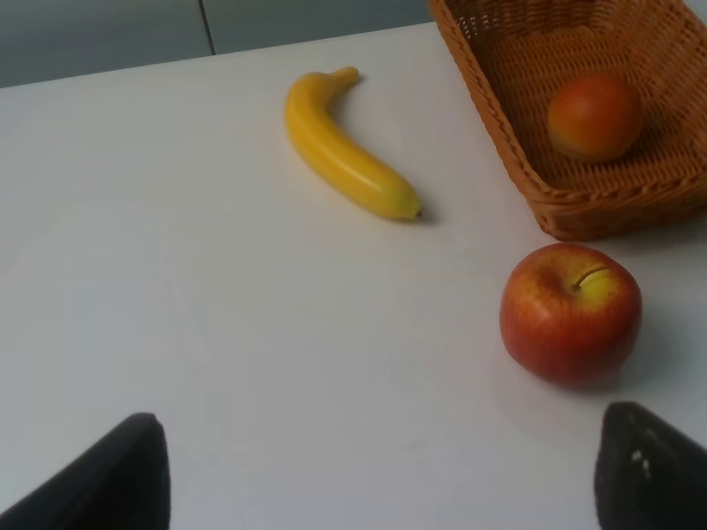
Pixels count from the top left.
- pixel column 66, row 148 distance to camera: 56.8 centimeters.
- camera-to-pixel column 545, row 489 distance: 37.9 centimeters.
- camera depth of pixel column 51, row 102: 60.8 centimeters.
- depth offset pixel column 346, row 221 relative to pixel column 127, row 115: -8.6 centimeters.
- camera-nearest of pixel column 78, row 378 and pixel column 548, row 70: Pixel column 78, row 378.
